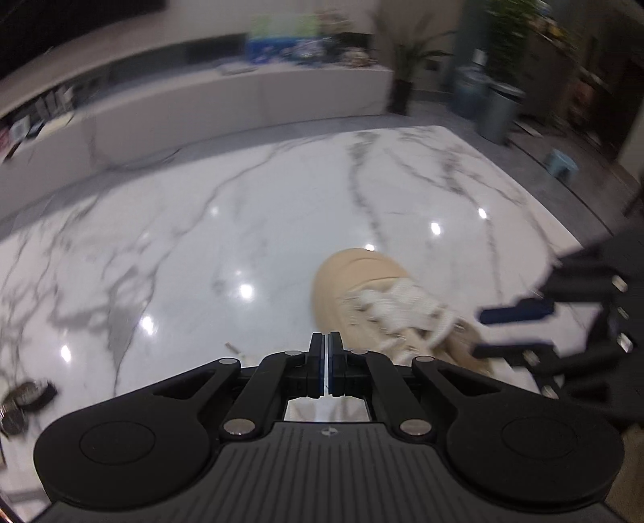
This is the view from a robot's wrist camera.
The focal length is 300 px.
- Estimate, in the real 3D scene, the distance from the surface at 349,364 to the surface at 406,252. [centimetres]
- Somewhere around 28.2 centimetres.
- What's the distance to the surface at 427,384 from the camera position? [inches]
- It's about 3.4 inches away.
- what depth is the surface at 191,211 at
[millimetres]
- The surface at 191,211 sits about 388 millimetres away.
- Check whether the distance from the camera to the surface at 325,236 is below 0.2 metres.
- no
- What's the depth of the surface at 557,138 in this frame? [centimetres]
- It's 229.1 centimetres away.
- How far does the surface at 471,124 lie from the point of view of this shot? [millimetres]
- The camera is 1856 millimetres from the surface at 471,124.
